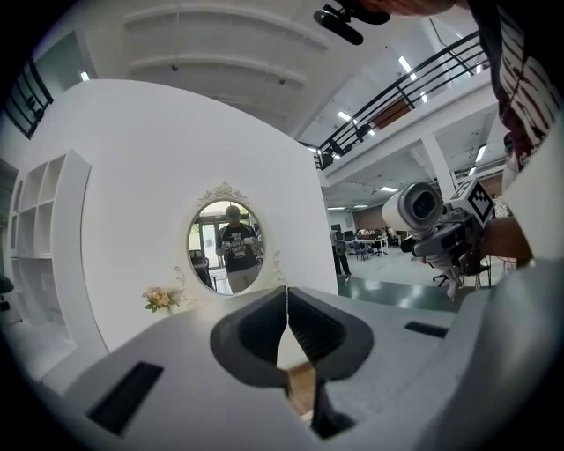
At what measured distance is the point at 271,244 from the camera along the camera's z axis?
839 millimetres

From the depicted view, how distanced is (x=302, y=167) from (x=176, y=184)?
0.942 meters

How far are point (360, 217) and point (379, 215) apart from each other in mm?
917

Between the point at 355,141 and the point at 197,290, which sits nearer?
the point at 197,290

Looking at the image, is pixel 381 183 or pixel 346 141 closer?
pixel 346 141

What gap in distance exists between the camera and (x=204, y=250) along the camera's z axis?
2.224 feet

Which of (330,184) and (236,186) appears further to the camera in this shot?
(330,184)

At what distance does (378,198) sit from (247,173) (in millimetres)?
6727

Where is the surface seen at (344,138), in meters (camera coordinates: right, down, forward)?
(1.659, -2.348, 3.104)

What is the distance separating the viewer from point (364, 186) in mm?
3950

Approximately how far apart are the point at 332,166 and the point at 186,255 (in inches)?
146.23

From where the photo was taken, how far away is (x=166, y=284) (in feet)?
1.752

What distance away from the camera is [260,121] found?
99.3 centimetres

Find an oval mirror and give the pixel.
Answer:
[226,247]

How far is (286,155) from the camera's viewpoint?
1.035 m

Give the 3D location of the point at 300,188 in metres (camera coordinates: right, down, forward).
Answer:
(0.138, -0.281, 1.035)

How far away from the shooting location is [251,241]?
80.3 cm

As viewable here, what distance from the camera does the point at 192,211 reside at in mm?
654

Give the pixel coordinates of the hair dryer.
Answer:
(419, 207)
